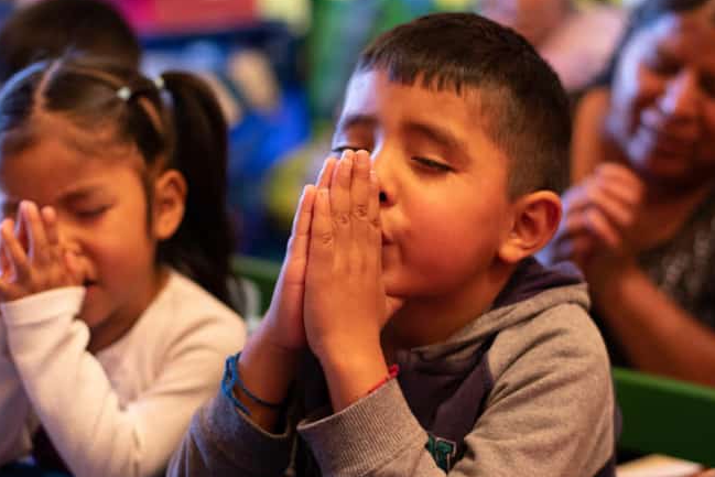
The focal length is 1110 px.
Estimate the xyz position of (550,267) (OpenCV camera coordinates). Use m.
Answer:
(0.17, 0.03, 1.00)

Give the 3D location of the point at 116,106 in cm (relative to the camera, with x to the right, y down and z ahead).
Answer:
(-25, -14, 118)

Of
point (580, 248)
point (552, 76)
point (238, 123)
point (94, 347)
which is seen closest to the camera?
point (552, 76)

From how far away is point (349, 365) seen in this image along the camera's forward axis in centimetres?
83

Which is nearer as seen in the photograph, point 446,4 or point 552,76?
point 552,76

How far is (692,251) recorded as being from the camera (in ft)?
4.93

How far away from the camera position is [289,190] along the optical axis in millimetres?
3544

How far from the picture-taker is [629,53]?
159cm

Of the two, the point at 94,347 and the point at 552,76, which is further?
the point at 94,347

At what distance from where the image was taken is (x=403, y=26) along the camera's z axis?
96 cm

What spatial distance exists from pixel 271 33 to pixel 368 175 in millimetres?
3090

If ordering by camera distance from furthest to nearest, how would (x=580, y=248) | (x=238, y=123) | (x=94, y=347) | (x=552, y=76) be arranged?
(x=238, y=123)
(x=580, y=248)
(x=94, y=347)
(x=552, y=76)

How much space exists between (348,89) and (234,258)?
47cm

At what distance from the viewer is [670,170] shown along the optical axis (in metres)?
1.53

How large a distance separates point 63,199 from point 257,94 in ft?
8.16

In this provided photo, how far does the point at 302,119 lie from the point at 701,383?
2.60 metres

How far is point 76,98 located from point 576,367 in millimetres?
592

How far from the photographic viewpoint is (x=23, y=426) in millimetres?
1076

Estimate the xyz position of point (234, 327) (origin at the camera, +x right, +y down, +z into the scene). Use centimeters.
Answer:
(-13, 9, 114)

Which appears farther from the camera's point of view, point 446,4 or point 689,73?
point 446,4

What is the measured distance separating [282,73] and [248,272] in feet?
8.07

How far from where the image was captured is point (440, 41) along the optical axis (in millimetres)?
928

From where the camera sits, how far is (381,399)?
0.81 m
